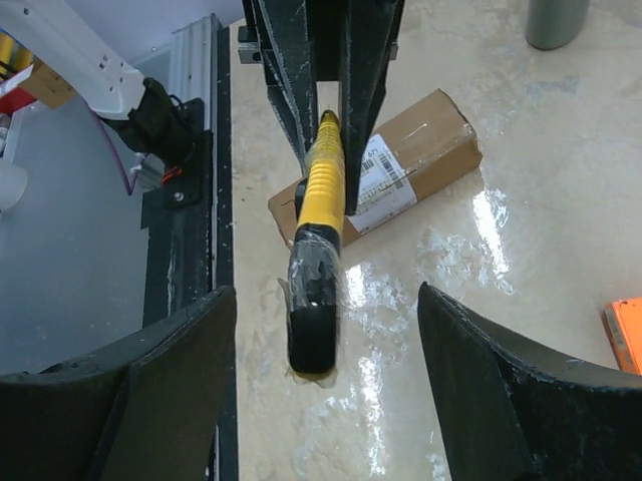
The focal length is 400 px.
Which image half, left or right, should the arm drop a lid in so it shares a side with the part of the orange box at (623, 315)?
Options: left | right
-> right
A vertical line starts at the photo's centre and slides sideways. To cross the orange box at (623, 315) before reaching a side edge, which way should it slide, right or left?
Options: right | left
-> right
